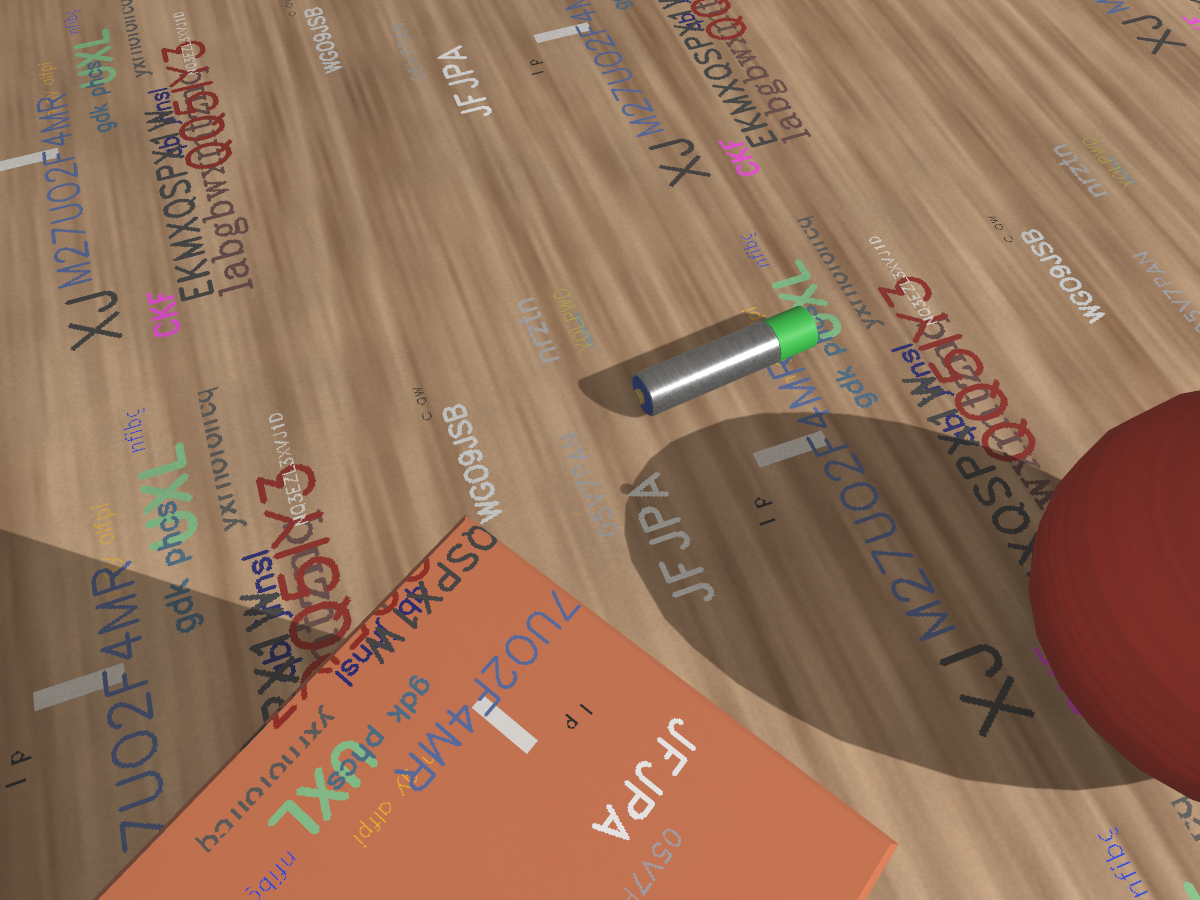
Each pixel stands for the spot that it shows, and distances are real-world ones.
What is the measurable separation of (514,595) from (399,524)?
97mm

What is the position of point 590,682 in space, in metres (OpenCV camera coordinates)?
(-0.001, 0.027, 0.110)

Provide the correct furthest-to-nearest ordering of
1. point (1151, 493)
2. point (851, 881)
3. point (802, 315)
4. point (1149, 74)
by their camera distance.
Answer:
1. point (1149, 74)
2. point (802, 315)
3. point (1151, 493)
4. point (851, 881)

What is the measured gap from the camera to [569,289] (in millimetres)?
240

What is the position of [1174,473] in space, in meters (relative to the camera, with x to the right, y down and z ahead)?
(0.088, 0.004, 0.148)

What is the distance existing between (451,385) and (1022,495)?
0.131 m

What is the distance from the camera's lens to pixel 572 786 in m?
0.104

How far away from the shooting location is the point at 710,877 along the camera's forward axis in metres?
0.100

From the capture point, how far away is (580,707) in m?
0.109

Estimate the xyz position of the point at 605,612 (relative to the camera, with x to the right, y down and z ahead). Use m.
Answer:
(0.001, 0.033, 0.197)

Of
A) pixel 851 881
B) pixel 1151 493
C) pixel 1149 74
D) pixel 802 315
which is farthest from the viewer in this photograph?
pixel 1149 74

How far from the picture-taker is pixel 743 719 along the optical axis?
0.186 metres

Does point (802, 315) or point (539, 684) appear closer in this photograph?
point (539, 684)

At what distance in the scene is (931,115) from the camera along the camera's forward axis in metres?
0.272

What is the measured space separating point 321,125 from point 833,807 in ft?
0.769

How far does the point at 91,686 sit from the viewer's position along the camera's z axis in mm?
189

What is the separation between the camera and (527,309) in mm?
237

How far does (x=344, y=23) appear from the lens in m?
0.292

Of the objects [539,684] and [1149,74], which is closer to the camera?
[539,684]

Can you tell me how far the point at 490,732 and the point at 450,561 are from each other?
22mm

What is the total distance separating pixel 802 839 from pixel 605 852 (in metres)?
0.021

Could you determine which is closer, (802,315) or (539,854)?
(539,854)
